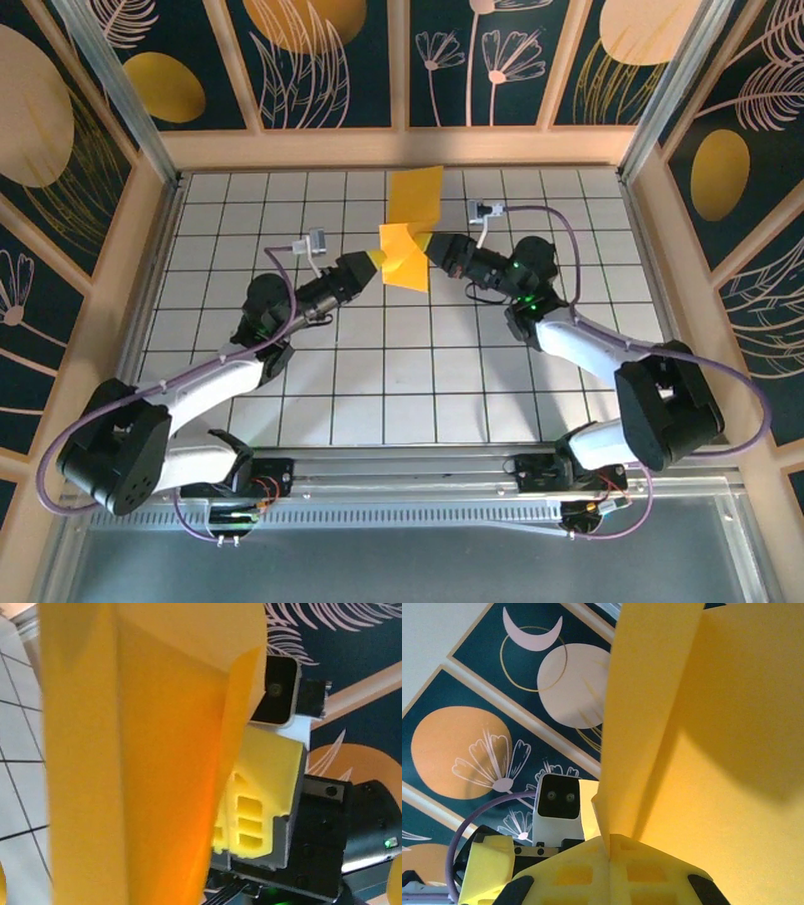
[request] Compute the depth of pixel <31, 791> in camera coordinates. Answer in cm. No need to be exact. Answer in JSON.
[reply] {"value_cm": 56}
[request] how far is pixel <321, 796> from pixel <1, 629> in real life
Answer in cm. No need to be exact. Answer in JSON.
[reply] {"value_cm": 67}
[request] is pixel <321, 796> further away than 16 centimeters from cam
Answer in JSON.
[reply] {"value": true}
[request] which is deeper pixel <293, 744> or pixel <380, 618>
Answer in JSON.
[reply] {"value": "pixel <380, 618>"}
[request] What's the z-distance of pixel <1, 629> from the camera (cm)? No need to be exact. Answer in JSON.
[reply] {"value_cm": 68}
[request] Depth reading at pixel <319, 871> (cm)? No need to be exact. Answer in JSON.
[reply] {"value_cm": 20}
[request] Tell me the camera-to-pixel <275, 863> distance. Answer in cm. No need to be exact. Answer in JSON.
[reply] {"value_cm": 17}
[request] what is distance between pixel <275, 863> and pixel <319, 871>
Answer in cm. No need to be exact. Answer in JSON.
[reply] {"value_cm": 3}
